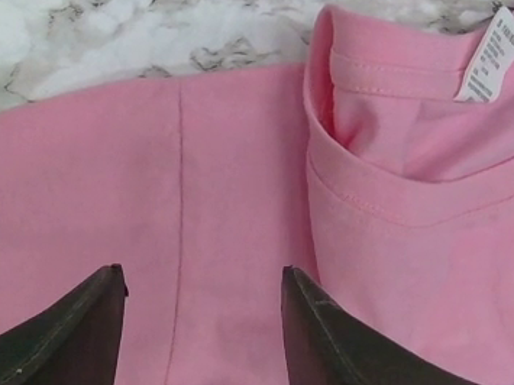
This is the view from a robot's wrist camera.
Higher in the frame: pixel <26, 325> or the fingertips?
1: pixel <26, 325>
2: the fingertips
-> 2
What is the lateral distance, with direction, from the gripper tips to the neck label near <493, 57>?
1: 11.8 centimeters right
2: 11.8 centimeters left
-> 1
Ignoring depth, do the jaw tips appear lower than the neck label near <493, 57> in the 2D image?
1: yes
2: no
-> 1
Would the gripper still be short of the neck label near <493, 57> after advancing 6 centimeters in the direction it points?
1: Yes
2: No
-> 1
